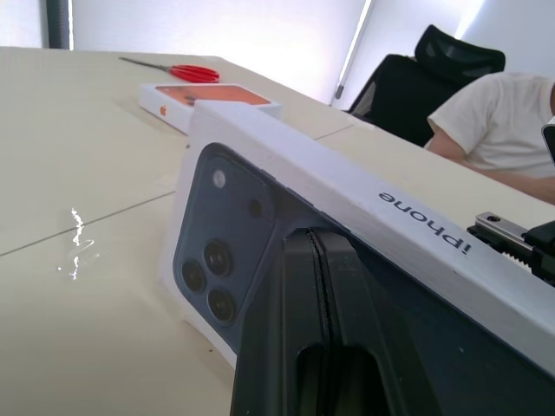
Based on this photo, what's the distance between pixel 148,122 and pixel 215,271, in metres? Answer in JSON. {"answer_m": 0.310}
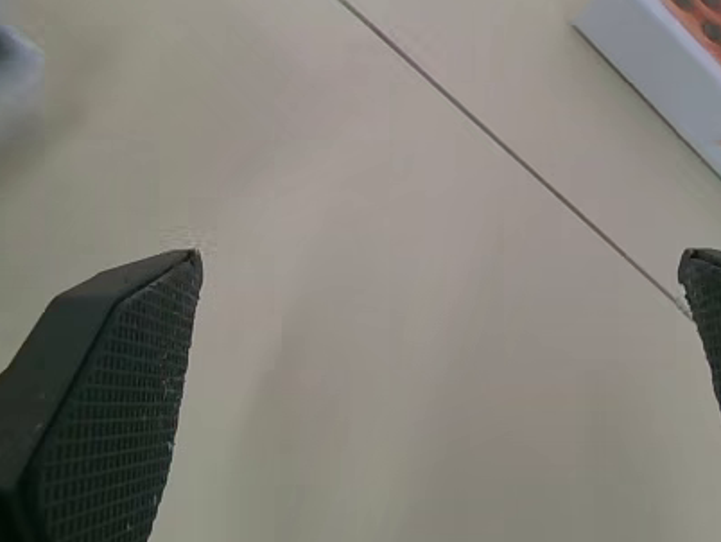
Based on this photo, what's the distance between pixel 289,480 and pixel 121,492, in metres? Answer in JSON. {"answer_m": 0.092}
